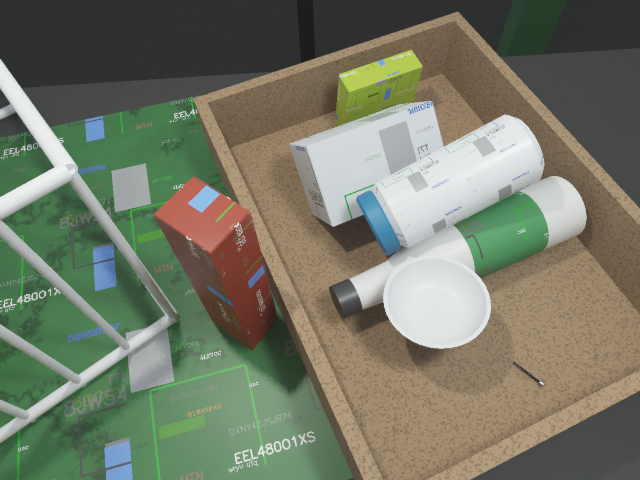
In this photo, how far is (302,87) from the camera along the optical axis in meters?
0.540

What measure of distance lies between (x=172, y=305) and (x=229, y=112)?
201mm

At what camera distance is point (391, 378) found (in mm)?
437

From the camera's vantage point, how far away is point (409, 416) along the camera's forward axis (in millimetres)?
421

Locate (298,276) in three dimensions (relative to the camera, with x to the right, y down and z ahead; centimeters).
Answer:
(-2.0, 3.4, 48.7)

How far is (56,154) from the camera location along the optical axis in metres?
0.283

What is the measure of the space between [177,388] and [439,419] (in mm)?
219

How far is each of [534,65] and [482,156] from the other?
0.303 m

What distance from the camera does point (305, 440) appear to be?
41.7cm

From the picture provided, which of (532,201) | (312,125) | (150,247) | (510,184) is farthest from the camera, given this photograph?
(312,125)

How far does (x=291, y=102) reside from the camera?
0.551 m

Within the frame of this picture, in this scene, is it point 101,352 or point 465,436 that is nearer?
point 465,436

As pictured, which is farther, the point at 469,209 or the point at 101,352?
the point at 101,352

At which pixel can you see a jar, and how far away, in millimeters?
[452, 183], 398 millimeters

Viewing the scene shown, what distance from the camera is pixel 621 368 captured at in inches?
17.17

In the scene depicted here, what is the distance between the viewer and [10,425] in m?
0.417

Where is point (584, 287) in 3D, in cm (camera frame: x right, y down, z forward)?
(24.1, 4.3, 47.4)

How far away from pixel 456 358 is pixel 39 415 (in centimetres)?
34.9
